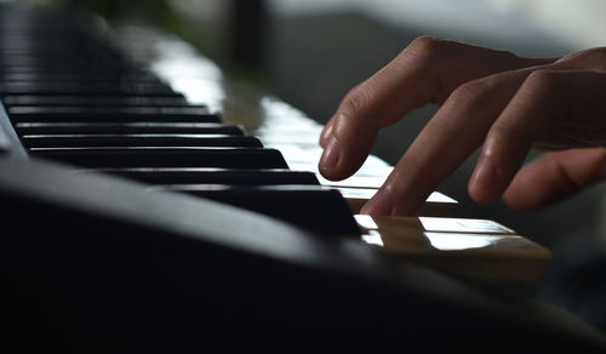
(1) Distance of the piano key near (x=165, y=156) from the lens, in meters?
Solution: roughly 0.439 m
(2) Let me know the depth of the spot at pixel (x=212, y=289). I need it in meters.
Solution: roughly 0.291 m
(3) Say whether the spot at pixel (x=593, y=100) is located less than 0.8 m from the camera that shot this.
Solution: yes
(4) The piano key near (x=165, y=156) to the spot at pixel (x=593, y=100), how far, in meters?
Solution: roughly 0.144 m
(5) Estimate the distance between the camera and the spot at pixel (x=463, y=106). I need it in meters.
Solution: roughly 0.417 m
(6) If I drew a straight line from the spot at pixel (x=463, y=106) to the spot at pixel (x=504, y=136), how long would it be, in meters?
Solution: roughly 0.028 m
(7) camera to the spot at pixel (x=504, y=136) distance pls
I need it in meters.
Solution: roughly 0.393 m
